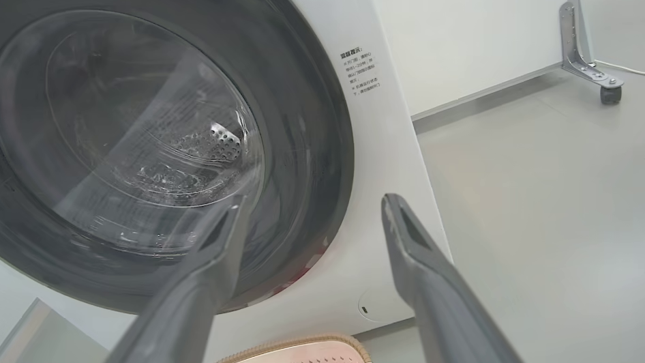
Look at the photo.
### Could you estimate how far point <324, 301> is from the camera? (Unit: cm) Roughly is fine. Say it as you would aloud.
fifty-four centimetres

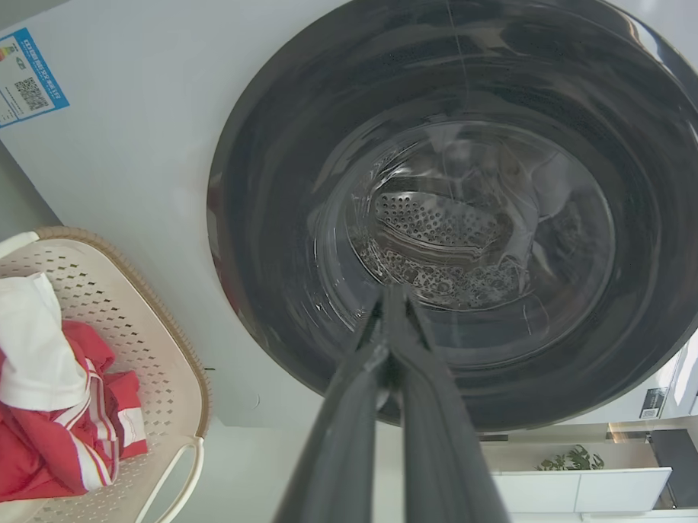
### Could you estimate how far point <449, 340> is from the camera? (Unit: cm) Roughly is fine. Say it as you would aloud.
forty-seven centimetres

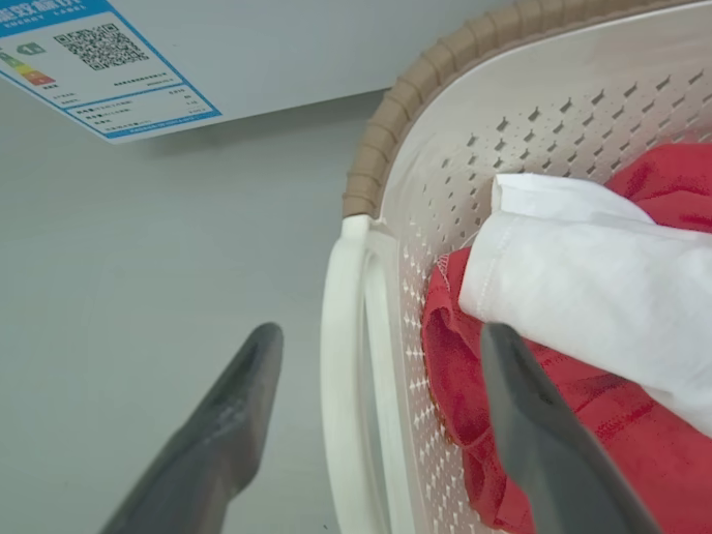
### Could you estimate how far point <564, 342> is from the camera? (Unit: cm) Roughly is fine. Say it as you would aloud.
seventeen centimetres

